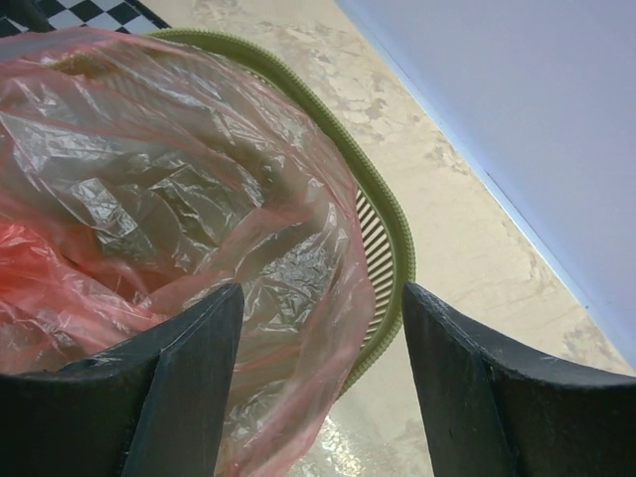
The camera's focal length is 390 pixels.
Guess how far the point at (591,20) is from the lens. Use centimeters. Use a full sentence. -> The range from the camera to the point at (591,20) is 43.4 centimeters.
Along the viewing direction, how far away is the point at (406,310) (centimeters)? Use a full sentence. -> The z-distance from the camera to the point at (406,310) is 14.3 centimeters.
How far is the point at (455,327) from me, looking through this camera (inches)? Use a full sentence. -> Along the camera's viewing axis, the point at (455,327) is 3.9 inches out.
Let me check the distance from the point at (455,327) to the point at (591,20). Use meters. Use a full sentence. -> The distance of the point at (455,327) from the point at (591,20) is about 0.508 meters.
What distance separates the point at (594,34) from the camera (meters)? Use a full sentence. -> The depth of the point at (594,34) is 0.438 meters.
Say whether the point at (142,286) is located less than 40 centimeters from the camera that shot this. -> yes
